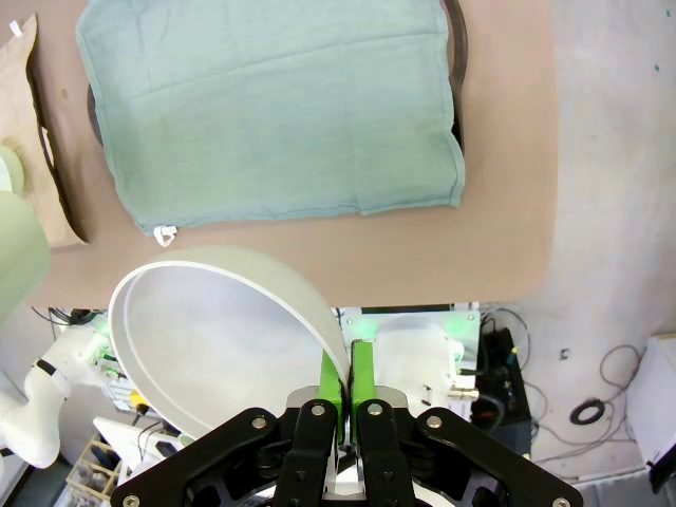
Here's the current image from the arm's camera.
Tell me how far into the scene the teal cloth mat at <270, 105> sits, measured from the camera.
roughly 36.6 centimeters

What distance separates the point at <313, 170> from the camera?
roughly 39.2 centimeters

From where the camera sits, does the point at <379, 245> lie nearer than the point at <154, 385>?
no

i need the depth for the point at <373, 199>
roughly 39.1 centimeters

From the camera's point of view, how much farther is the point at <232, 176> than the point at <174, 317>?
roughly 24.4 centimeters

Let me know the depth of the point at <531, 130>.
roughly 34.0 centimeters

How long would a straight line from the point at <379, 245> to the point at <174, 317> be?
roughly 29.6 centimeters

